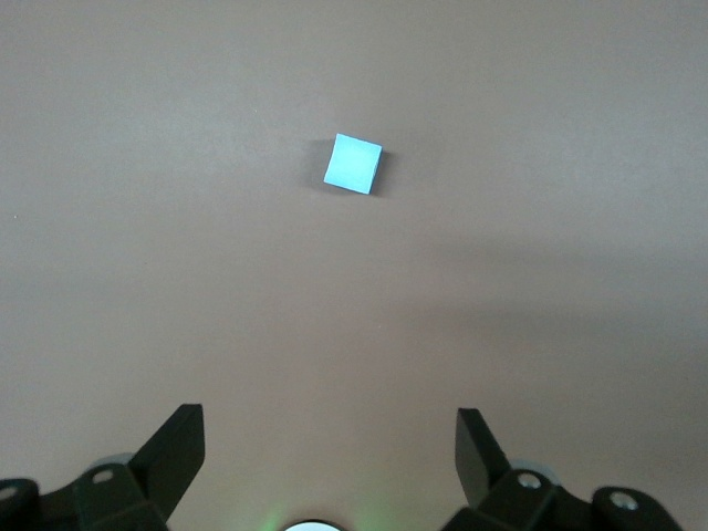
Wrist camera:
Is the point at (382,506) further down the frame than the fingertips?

Yes.

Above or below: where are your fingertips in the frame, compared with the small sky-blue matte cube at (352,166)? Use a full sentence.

In the frame, the fingertips are below the small sky-blue matte cube at (352,166).

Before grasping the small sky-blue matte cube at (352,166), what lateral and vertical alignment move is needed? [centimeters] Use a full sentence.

Aligning the claw with the small sky-blue matte cube at (352,166) in the gripper's own frame takes 0.3 centimetres to the right and 15.7 centimetres up.

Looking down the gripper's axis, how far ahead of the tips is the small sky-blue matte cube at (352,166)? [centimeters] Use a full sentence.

The forward distance from the fingertips along the tool axis to the small sky-blue matte cube at (352,166) is 37.7 centimetres.

